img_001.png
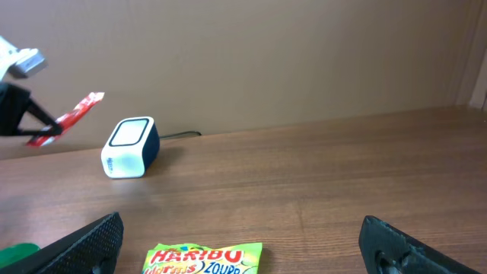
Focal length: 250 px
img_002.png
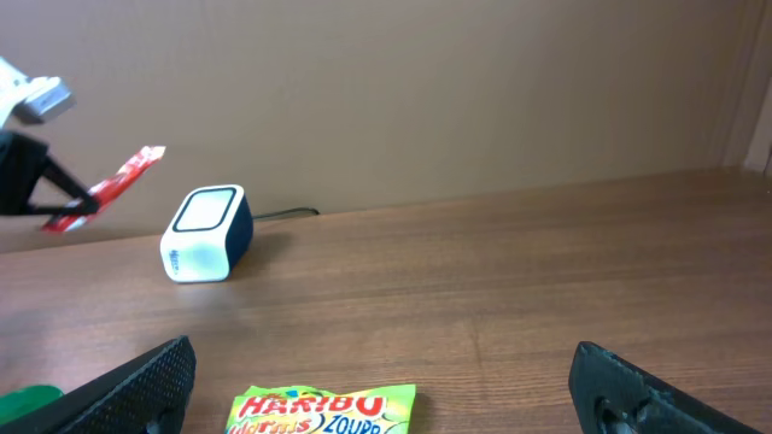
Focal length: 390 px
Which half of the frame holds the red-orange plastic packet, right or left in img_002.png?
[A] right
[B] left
B
